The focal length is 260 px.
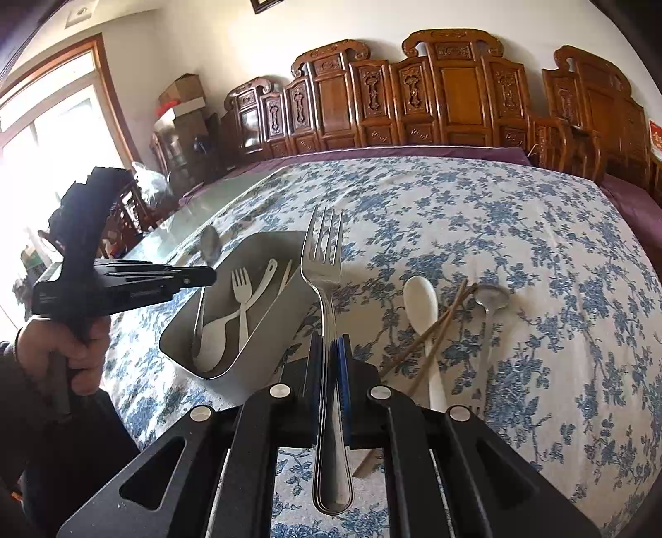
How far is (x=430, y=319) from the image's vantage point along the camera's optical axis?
230 millimetres

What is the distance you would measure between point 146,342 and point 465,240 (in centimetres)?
49.2

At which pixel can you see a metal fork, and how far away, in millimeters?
[325, 265], 175 millimeters

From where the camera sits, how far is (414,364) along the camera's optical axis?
0.205 metres

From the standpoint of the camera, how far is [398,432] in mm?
61

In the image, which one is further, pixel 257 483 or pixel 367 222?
pixel 367 222

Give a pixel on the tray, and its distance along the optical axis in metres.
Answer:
(265, 331), 0.217 metres

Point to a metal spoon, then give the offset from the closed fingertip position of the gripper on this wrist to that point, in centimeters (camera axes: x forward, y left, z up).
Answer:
[490, 298], offset (10.0, -16.8, 1.7)

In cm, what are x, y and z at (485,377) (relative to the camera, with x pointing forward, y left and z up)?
(17.3, -13.0, -8.2)

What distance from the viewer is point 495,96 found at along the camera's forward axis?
76.0 cm

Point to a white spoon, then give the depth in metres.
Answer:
(422, 302), 0.243 metres

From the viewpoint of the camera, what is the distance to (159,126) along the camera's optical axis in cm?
147.1

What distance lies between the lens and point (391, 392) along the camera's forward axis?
80mm

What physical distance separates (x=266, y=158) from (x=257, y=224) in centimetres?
139.7

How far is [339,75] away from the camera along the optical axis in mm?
1093

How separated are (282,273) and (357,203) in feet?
0.695

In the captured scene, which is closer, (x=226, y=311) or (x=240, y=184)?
(x=226, y=311)

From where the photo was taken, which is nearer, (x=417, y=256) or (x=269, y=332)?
(x=269, y=332)

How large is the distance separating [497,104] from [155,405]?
1486 millimetres

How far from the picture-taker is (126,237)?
3.325 feet

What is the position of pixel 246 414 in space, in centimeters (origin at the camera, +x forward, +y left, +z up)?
(6.6, 2.5, -4.1)
